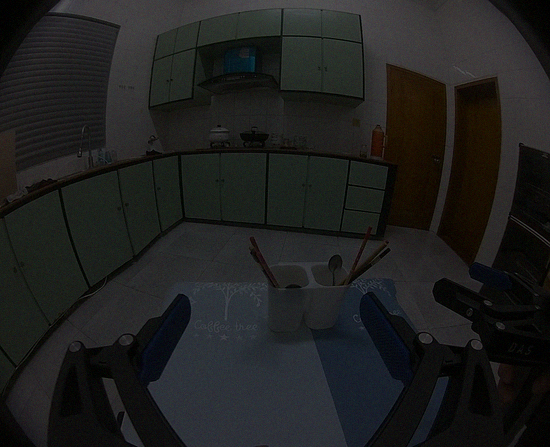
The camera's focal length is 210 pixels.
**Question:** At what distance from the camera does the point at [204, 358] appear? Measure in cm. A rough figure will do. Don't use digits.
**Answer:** thirty-two centimetres

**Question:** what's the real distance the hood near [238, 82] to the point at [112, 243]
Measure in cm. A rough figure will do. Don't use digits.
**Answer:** one hundred eighty-one centimetres

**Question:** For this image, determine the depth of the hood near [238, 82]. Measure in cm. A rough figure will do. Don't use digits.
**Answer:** one hundred sixty-six centimetres

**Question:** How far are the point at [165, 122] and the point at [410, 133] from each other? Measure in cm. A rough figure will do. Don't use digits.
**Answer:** three hundred six centimetres

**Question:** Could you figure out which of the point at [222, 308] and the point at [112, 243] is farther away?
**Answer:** the point at [112, 243]

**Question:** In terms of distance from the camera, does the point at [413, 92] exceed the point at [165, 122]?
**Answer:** nope

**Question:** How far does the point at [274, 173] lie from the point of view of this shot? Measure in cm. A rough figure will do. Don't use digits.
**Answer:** one hundred eighty-seven centimetres

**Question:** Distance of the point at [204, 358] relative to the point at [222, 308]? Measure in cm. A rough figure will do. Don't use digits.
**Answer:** thirteen centimetres

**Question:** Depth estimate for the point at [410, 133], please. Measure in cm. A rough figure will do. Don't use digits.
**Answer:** one hundred ninety-one centimetres

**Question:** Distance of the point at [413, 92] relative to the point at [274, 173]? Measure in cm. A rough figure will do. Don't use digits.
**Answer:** two hundred one centimetres

